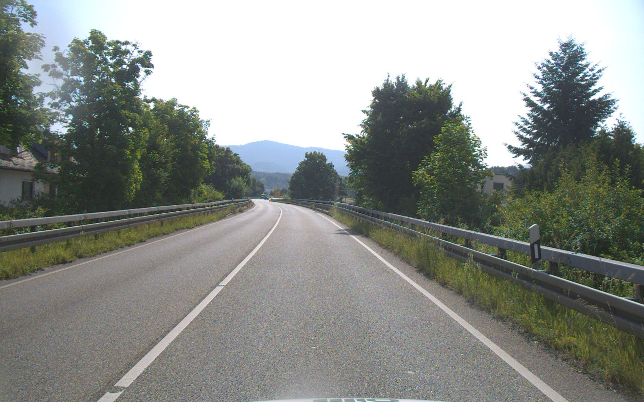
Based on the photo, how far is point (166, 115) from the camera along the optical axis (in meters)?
33.5

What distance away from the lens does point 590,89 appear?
4103cm

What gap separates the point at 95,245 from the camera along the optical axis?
15.0 meters

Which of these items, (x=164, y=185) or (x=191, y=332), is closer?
(x=191, y=332)

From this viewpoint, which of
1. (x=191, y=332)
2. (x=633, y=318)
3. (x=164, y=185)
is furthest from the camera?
(x=164, y=185)

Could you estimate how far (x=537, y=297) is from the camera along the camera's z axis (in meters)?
6.89

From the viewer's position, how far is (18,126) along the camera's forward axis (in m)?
13.1

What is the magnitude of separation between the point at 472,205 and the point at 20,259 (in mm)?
12893

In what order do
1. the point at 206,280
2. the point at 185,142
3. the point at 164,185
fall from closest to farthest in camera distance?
the point at 206,280
the point at 164,185
the point at 185,142

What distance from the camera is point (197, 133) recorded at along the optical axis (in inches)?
1416

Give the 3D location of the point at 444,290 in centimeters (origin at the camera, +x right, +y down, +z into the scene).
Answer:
(199, 151, 920)

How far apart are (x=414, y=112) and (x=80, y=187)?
666 inches

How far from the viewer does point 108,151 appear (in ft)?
72.3

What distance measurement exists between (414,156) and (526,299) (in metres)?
21.6

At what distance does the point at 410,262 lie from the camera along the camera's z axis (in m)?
13.4

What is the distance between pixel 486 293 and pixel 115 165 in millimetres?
18103

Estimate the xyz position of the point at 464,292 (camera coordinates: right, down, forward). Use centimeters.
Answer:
(223, 147, 879)

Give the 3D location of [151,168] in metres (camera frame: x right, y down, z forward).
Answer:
(-8.79, -1.39, 27.11)

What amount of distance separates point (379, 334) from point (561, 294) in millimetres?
2245

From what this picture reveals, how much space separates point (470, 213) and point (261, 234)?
894 cm

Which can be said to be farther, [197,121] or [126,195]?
[197,121]

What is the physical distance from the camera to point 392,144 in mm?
30499

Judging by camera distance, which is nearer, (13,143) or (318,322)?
(318,322)
